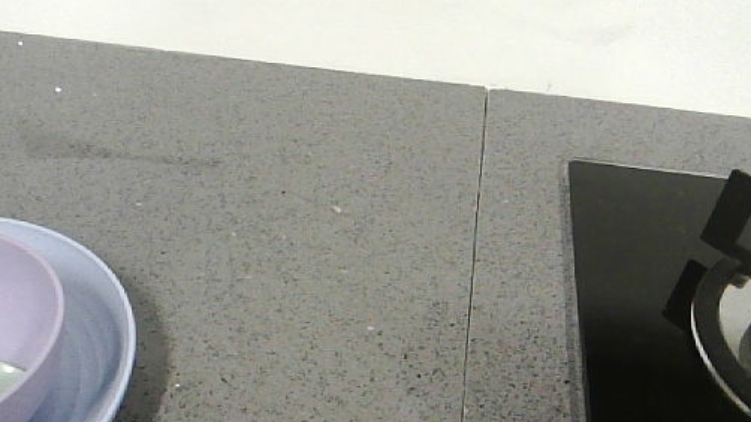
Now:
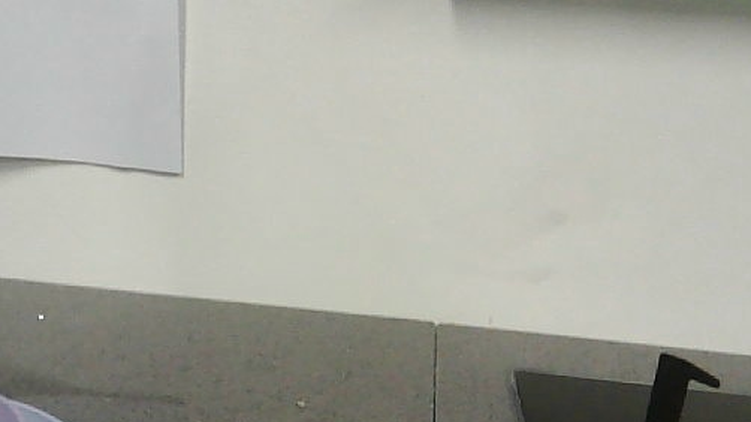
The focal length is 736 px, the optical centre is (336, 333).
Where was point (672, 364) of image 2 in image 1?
[742, 185]
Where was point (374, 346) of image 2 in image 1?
[417, 125]
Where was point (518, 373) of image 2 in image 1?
[572, 163]
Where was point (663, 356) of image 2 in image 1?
[734, 173]
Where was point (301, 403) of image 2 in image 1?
[338, 207]
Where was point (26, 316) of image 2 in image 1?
[43, 87]
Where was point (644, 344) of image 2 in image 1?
[717, 115]
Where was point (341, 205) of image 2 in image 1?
out of view
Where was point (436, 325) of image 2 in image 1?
[487, 91]
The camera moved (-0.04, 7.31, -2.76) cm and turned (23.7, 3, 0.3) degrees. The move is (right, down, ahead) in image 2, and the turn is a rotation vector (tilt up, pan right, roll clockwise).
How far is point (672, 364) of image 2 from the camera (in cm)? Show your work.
Match in image 1: (742, 185)
Lens distortion: small
Corrected for the turn = (742, 185) rotated by (-23.7, -3, -0.3) degrees = (694, 492)
Disparity in y = 492 − 364 = 128 px
Pixels from centre = 492 − 333 = 159 px
Depth = (focal length × move down − pixels from centre × move ahead) / disparity = (736 × 7.31 − 159 × (-2.76)) / 128 = (5380.16 − (-438.84)) / 128 = 5819 / 128 = 45.5 cm
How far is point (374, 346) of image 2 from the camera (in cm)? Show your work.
Match in image 1: (417, 125)
Lens distortion: small
Corrected for the turn = (417, 125) rotated by (-23.7, -3, -0.3) degrees = (376, 435)
Disparity in y = 435 − 346 = 89 px
Pixels from centre = 435 − 333 = 102 px
Depth = (focal length × move down − pixels from centre × move ahead) / disparity = (736 × 7.31 − 102 × (-2.76)) / 89 = (5380.16 − (-281.52)) / 89 = 5661.68 / 89 = 63.6 cm
